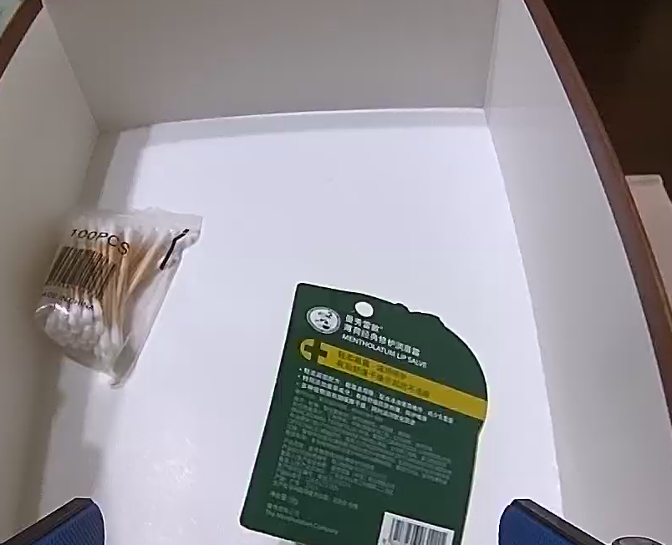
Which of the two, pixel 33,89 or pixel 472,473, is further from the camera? pixel 33,89
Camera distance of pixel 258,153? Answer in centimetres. 35.3
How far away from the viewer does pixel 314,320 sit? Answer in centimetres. 25.2
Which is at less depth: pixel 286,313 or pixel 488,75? pixel 286,313
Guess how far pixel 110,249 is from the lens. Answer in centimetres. 29.2
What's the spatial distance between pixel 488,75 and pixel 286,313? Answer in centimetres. 18.2
